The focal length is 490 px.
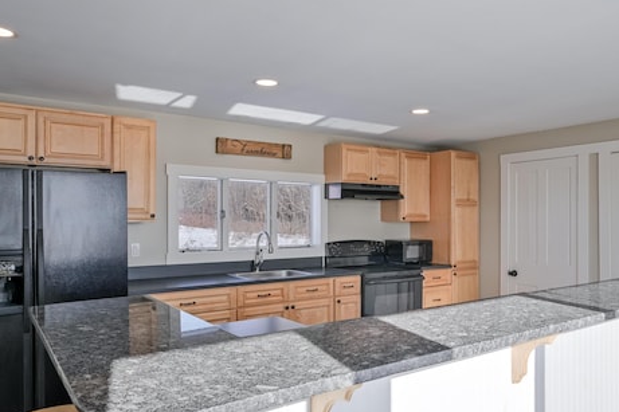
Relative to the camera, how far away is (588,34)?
235 cm

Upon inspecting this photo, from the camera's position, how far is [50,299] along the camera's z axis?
10.2 feet

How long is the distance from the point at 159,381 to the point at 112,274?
7.98ft

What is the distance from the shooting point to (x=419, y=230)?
5.61 meters

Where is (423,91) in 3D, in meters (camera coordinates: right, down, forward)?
(0.80, -0.79, 3.42)

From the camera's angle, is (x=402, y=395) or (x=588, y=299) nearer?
(x=402, y=395)

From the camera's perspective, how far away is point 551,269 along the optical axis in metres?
4.72

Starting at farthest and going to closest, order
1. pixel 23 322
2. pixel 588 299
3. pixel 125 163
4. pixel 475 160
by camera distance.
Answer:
pixel 475 160, pixel 125 163, pixel 23 322, pixel 588 299

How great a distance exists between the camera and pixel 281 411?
4.01 feet

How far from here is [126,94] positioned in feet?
11.8

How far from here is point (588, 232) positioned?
4407mm

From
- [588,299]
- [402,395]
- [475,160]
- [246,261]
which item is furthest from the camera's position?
[475,160]

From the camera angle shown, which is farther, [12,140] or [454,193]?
[454,193]

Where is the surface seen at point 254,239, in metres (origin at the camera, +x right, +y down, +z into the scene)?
(-0.51, 0.32, 4.66)

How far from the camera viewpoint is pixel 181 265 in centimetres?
424

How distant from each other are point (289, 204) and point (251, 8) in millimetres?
2864

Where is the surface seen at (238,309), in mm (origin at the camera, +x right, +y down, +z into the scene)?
(-548, 809, 3850)

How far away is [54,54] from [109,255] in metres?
1.23

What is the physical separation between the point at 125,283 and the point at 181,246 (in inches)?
39.7

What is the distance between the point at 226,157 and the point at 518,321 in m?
3.37

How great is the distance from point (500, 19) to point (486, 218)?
11.6ft

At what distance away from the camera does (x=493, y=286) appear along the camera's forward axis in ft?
17.4

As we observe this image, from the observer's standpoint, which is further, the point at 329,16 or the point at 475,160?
the point at 475,160
